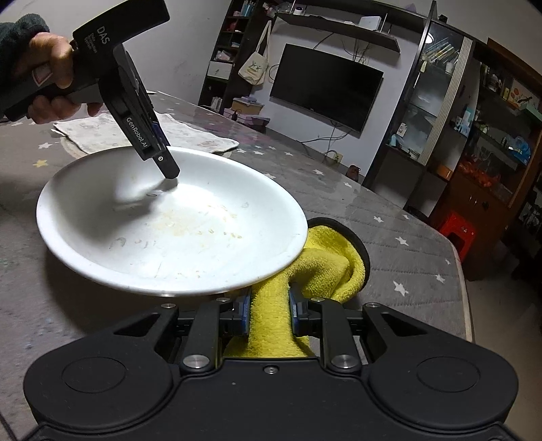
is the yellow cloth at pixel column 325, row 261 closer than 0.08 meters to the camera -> No
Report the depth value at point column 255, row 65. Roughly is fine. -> 2.3 meters
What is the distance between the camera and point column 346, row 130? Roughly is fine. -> 2.2 meters
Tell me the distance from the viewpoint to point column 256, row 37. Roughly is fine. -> 2.1 meters
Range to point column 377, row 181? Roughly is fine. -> 2.0 meters
